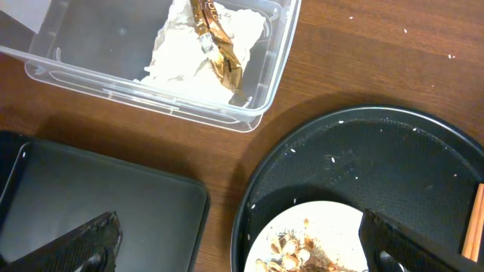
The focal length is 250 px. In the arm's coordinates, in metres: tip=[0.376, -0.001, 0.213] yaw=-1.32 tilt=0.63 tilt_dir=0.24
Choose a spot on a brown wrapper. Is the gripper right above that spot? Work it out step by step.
Brown wrapper: pixel (217, 45)
Going straight down, the gripper lands at: (240, 192)
Gap right in the picture ~ -0.029 m
Gap up in the picture ~ 0.176 m
Picture right, in the arm's axes = (cos(yaw), sin(yaw)) = (cos(-1.32), sin(-1.32)) = (0.248, -0.969)
Picture up, in the arm's axes = (-sin(yaw), cos(yaw)) = (0.969, 0.248)
Move = gap right * picture right + gap up * picture up = -0.029 * (0.248, -0.969) + 0.176 * (0.969, 0.248) = (0.163, 0.072) m
Target = tip + move = (0.376, -0.001) + (0.163, 0.072) = (0.539, 0.071) m
Length of the move = sqrt(0.163**2 + 0.072**2) = 0.178 m
Lined up (within 0.02 m)? 0.178 >= 0.02, so no
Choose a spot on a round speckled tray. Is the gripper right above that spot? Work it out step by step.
Round speckled tray: pixel (379, 158)
Going straight down, the gripper lands at: (240, 192)
Gap right in the picture ~ 0.182 m
Gap up in the picture ~ 0.045 m
Picture right, in the arm's axes = (cos(yaw), sin(yaw)) = (cos(-1.32), sin(-1.32)) = (0.248, -0.969)
Picture up, in the arm's axes = (-sin(yaw), cos(yaw)) = (0.969, 0.248)
Move = gap right * picture right + gap up * picture up = 0.182 * (0.248, -0.969) + 0.045 * (0.969, 0.248) = (0.089, -0.165) m
Target = tip + move = (0.376, -0.001) + (0.089, -0.165) = (0.465, -0.166) m
Length of the move = sqrt(0.089**2 + (-0.165)**2) = 0.187 m
Lined up (within 0.02 m)? 0.187 >= 0.02, so no
